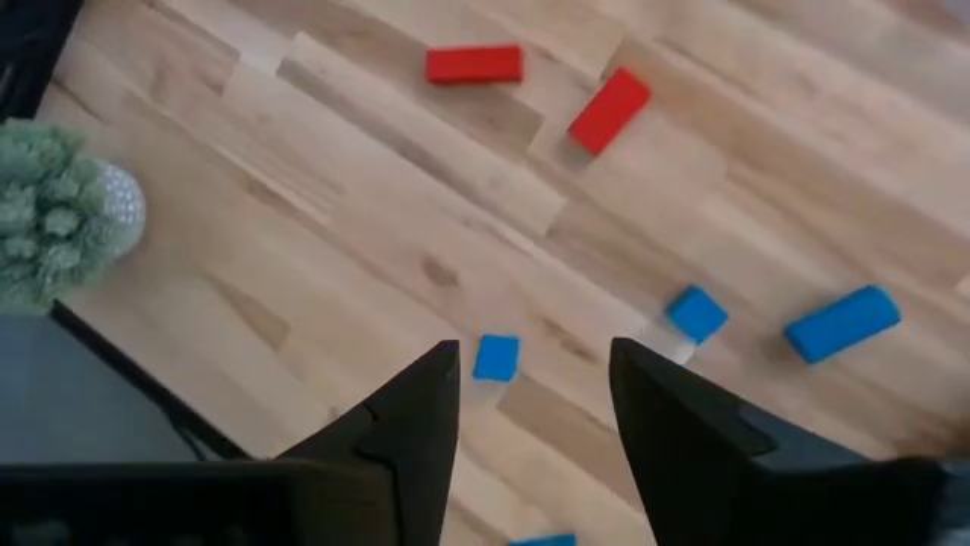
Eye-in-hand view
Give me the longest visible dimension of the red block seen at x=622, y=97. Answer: It's about 6.0 centimeters long.
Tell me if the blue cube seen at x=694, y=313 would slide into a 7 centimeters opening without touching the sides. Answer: yes
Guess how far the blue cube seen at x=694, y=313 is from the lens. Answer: 35.6 centimeters from the camera.
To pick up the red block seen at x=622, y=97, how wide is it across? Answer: Best guess: 3.0 centimeters.
